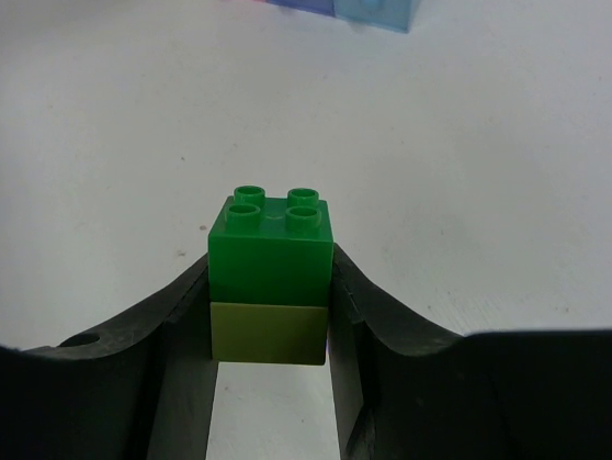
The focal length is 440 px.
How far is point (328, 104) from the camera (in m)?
0.38
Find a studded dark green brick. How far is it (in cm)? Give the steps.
Location: (272, 250)
Edges: (208, 244), (332, 248)
Span in pixels = √((332 − 208)² + (248 − 244)²) = 124 px
Actual span ≈ 3.1 cm
Distance from the camera = focal length × actual span ÷ span in pixels = 440 × 3.1 ÷ 124 = 11.0 cm
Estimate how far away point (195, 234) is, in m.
0.35
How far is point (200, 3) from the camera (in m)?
0.46
